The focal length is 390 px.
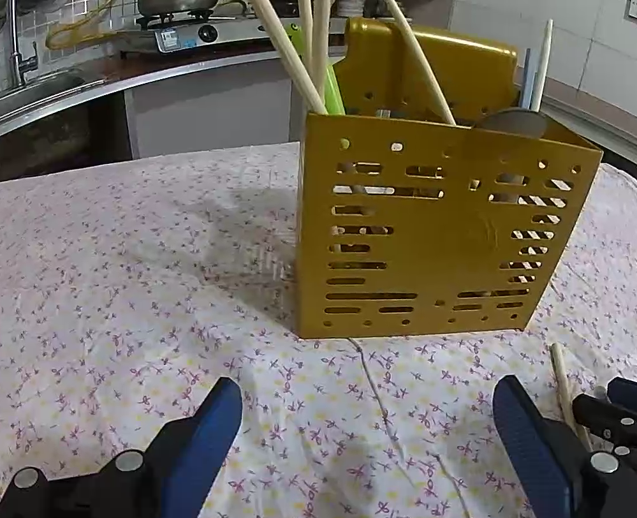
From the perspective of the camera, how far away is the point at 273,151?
0.409m

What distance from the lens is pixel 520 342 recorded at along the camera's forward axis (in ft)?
0.729

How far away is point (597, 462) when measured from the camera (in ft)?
0.196

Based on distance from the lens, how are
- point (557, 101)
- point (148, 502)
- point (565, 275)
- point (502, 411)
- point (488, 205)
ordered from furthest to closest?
point (557, 101), point (565, 275), point (488, 205), point (502, 411), point (148, 502)

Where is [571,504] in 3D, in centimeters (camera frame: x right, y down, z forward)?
(4.9, 4.9, 5.5)

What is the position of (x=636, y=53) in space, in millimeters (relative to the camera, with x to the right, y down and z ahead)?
(1189, -838, 990)

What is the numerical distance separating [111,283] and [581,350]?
321 mm

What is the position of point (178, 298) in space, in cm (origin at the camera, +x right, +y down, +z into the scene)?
(-8.9, 2.4, 23.6)

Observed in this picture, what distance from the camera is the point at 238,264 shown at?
0.865ft

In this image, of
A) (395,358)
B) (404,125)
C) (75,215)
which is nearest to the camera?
(404,125)

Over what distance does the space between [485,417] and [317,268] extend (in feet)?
0.385

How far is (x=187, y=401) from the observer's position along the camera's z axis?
182 millimetres

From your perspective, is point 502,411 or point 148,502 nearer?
point 148,502

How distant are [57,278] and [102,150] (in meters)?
0.800

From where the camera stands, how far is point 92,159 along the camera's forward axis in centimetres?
85.7

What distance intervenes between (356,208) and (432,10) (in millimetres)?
1891

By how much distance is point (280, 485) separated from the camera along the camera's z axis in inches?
5.99

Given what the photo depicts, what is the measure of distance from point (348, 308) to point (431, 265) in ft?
0.163

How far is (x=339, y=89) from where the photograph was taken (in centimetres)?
20.7

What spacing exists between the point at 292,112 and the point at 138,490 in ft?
4.215

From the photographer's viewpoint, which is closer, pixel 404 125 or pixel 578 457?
pixel 578 457

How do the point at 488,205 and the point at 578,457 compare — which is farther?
the point at 488,205

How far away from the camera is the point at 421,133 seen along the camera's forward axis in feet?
0.492
